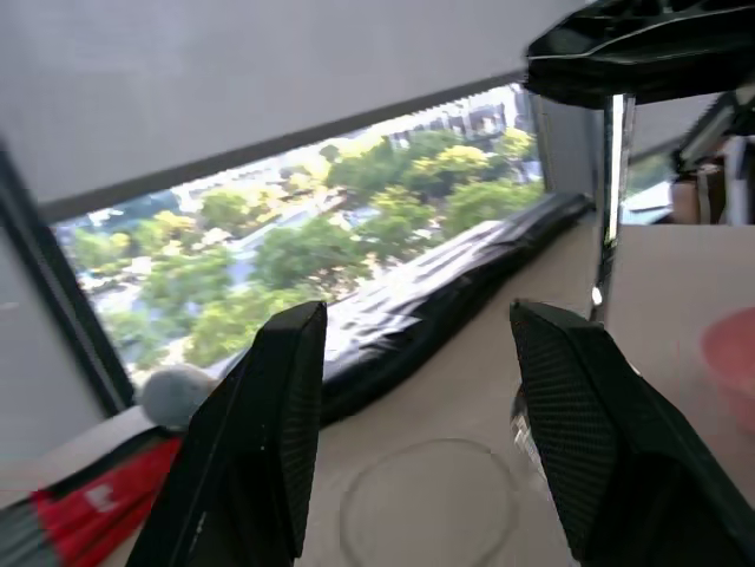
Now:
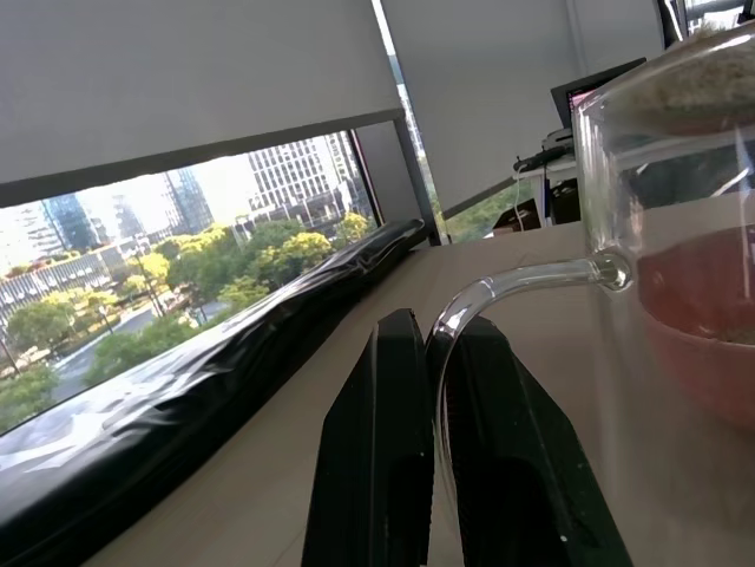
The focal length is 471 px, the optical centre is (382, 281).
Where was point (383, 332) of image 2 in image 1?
on the gripper
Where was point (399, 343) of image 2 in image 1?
on the gripper
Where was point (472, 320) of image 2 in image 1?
on the gripper
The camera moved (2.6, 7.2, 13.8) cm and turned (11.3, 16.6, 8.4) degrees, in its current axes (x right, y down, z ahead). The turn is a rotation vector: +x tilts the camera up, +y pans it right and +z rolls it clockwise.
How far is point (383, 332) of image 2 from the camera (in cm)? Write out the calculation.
In image 1: it moves with the camera, so can't triangulate
Estimated depth ~ 8.4 cm
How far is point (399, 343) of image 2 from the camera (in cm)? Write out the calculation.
In image 1: it moves with the camera, so can't triangulate
Estimated depth ~ 8.0 cm
